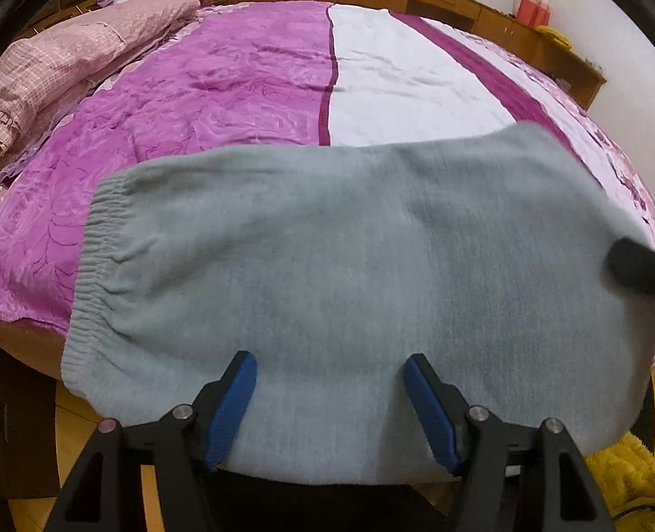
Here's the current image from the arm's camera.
> I'm checking: the point at (x=350, y=265) further than 0.051 m from the camera?
Yes
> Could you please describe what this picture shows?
A grey piece of fabric with a gathered edge is held up in front of a bed with purple, white and pink bedding, with two black gripper fingers with blue pads in the foreground.
> If I'm looking through this camera, how far away is pixel (x=414, y=175), in metres?
Around 0.148 m
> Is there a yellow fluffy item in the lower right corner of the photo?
Yes, a yellow fluffy item is visible there.
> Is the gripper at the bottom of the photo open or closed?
It is open.
> Need depth of the bed at (x=232, y=89) from the camera. Measure in metres.
Around 0.256 m
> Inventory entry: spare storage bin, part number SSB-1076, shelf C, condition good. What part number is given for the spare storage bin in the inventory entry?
The part number given is SSB-1076.
